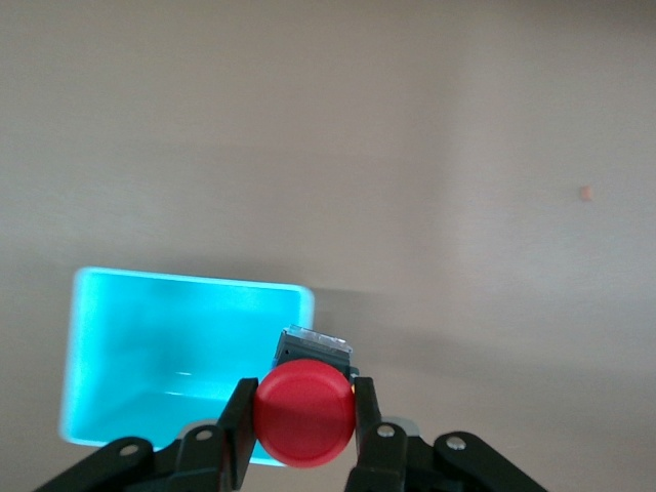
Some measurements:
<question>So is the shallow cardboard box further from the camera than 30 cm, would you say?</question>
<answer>I'd need a view that shows the shallow cardboard box, and this one doesn't.</answer>
<question>Camera distance of the red button? Reply in plain English.</question>
<answer>The camera sees the red button at a depth of 13.8 cm.</answer>
